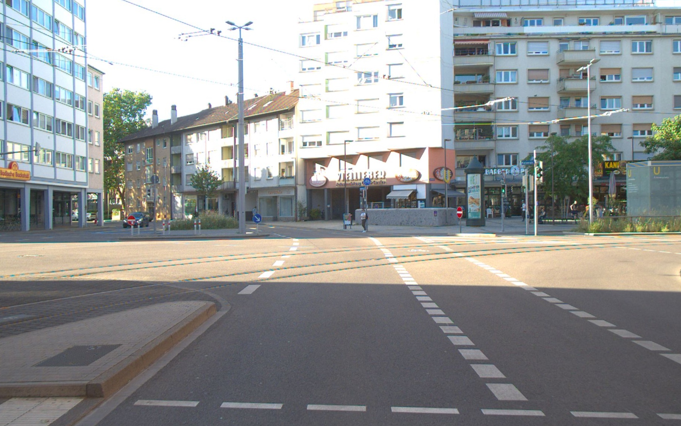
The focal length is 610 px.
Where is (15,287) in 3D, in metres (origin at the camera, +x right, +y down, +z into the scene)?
(-6.55, 1.43, 12.38)

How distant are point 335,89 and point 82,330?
61.1 meters

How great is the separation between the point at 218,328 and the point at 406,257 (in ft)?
37.5

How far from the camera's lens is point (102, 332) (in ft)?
23.1

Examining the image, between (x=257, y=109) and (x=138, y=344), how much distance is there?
7359 cm

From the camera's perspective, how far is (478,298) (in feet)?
35.0

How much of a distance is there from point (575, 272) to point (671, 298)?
3556mm

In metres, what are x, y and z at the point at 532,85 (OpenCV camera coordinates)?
(19.93, -12.57, 62.93)

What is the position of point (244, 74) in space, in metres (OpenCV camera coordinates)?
(-6.78, -9.31, 43.00)

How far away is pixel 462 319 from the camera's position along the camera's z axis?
347 inches

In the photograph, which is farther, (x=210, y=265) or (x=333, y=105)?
(x=333, y=105)

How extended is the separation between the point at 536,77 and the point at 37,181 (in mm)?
48381

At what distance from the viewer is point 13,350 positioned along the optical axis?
6178 mm

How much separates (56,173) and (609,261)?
4951 centimetres

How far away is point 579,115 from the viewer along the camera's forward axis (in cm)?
6139

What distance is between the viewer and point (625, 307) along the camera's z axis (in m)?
9.79

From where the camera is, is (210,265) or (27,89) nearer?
(210,265)

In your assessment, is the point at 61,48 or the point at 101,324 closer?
the point at 101,324

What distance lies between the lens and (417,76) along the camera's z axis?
59.6m

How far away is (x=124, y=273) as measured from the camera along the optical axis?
1510cm

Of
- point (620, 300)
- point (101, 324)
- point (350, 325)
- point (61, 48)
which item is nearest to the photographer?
point (101, 324)

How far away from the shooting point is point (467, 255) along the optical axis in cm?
1873

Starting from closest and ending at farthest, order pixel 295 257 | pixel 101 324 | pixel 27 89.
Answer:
1. pixel 101 324
2. pixel 295 257
3. pixel 27 89
